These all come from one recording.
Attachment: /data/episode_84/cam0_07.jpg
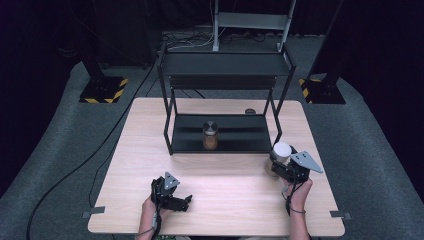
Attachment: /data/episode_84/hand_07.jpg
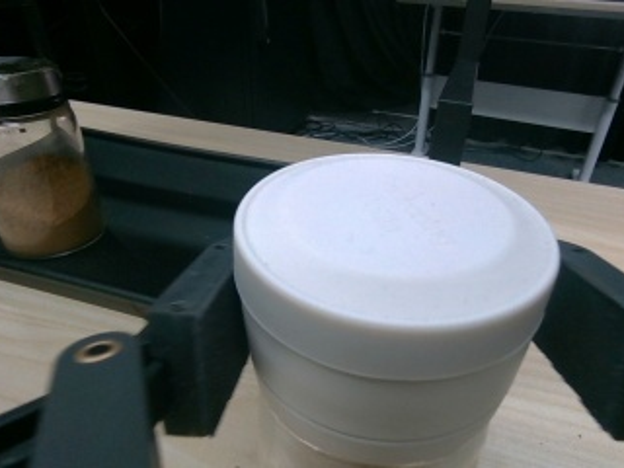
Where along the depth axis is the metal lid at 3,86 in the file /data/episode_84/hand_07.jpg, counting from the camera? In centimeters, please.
22.3

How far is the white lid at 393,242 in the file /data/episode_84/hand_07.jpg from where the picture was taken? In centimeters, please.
7.4

